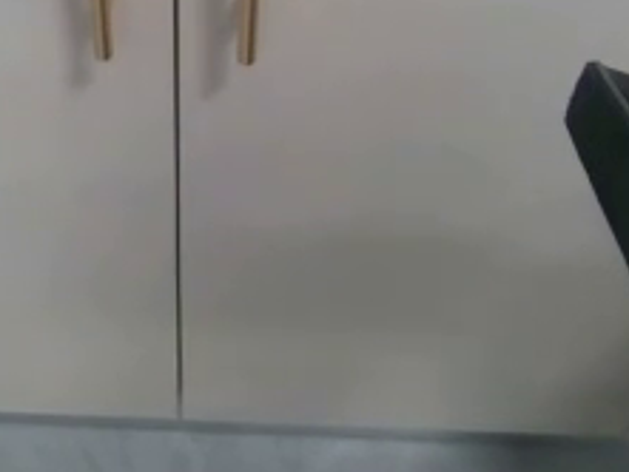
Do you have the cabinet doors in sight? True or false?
True
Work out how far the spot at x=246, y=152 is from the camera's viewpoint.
Approx. 580 millimetres
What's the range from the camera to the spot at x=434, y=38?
Approx. 520 millimetres
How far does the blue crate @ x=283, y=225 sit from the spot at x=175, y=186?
Not in view
